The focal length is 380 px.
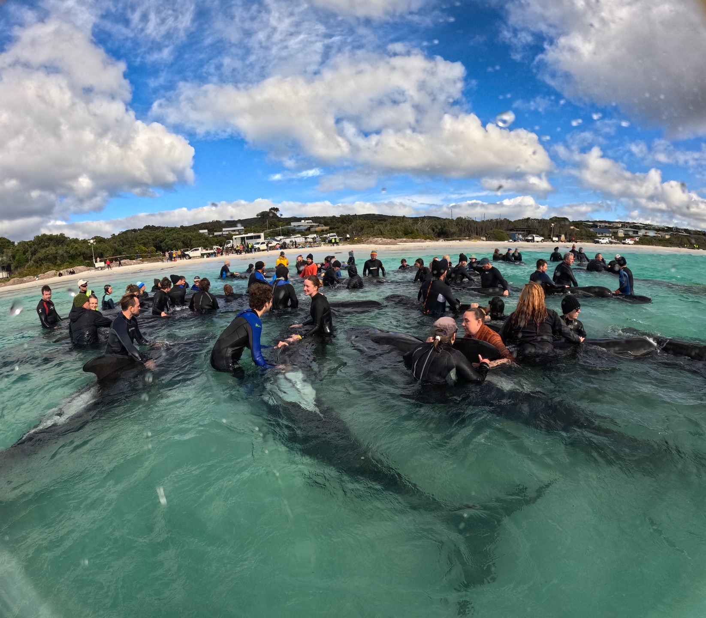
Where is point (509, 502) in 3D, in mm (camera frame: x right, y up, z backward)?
(1545, -1914, -3750)

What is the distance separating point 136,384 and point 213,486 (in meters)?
3.42

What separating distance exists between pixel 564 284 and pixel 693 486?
1189 centimetres

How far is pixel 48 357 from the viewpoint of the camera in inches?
365

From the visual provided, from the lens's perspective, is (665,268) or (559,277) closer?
(559,277)

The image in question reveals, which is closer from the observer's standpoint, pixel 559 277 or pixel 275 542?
pixel 275 542

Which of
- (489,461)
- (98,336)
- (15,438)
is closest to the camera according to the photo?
(489,461)

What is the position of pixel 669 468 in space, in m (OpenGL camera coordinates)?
(3.43, -1.73, -4.12)

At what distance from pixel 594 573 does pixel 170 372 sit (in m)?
7.13

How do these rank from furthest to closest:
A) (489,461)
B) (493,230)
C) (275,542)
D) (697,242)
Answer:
1. (493,230)
2. (697,242)
3. (489,461)
4. (275,542)

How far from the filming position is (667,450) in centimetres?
442

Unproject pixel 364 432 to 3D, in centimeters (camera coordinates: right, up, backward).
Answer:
(16, -164, -505)

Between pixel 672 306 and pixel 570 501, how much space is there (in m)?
13.3

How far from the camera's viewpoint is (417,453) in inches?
180

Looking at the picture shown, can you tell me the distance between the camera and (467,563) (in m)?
3.10

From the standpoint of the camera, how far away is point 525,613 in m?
2.73

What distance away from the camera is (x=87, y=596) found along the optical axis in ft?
9.75

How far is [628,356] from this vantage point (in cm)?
720

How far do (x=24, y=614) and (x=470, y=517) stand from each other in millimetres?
3628

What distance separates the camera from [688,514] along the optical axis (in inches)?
137

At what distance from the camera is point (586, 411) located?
522cm

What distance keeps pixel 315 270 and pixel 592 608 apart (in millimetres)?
15287

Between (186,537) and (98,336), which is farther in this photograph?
(98,336)
